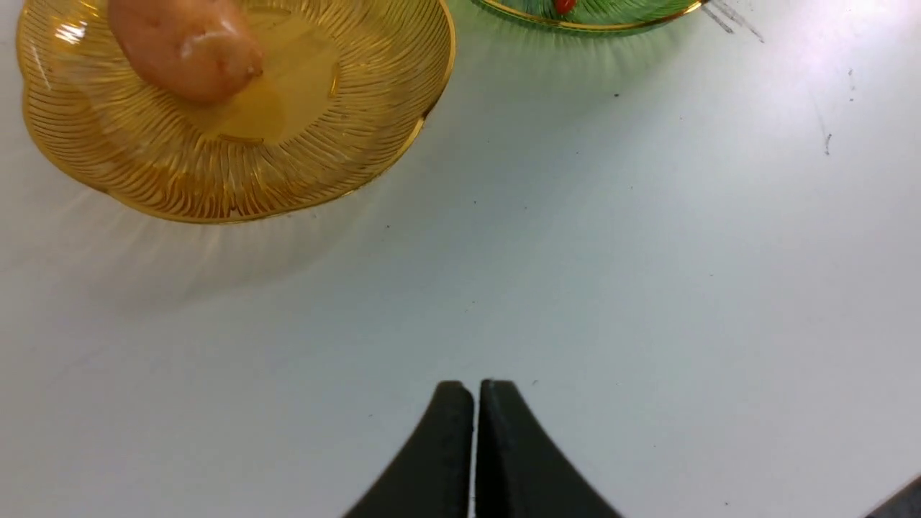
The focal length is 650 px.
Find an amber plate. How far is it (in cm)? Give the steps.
Pixel: (215, 193)
Opposite edges: (23, 111), (429, 111)
Size in the image = 429 - 23 = 406 px
True size ~ 21.8 cm
Distance from the camera = focal length * true size / size in the image = 650 * 21.8 / 406 = 34.9 cm
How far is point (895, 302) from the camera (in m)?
0.383
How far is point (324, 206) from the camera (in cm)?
38.5
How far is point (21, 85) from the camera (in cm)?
40.2
